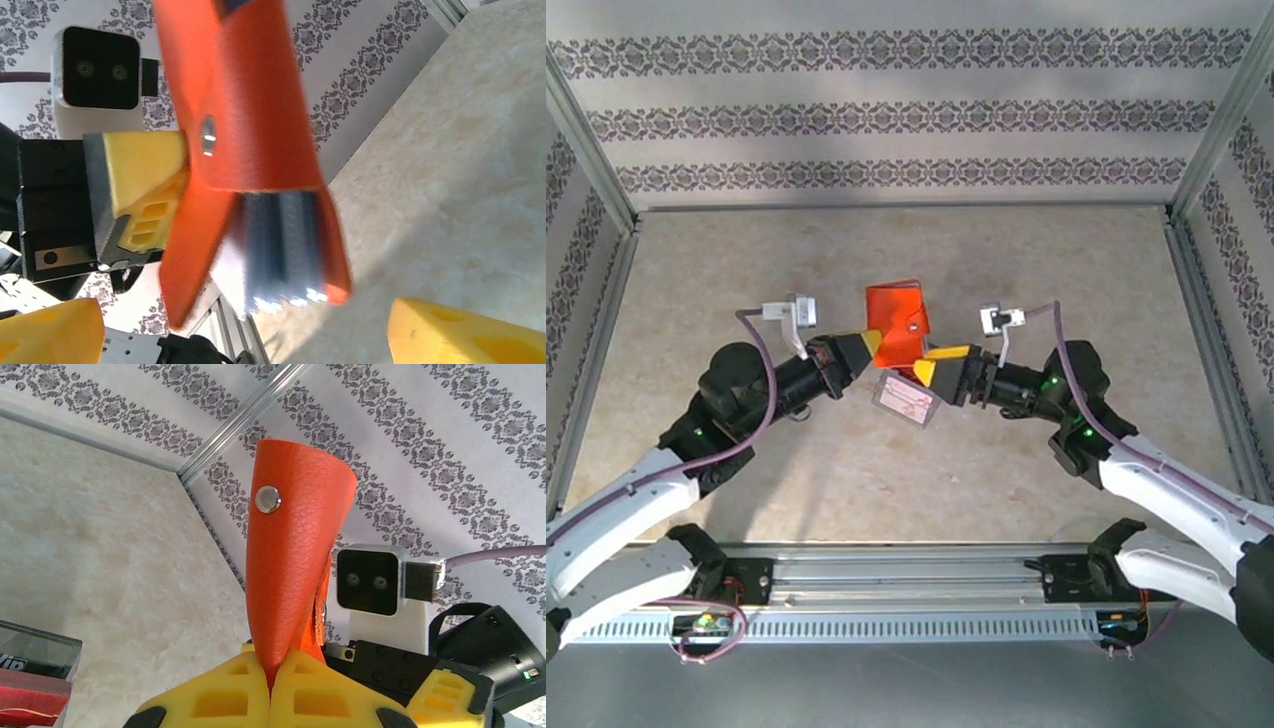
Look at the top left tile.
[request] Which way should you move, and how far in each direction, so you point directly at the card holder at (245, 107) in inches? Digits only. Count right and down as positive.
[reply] [0.0, -1.9]
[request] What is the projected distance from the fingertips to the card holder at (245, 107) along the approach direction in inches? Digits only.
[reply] 0.7
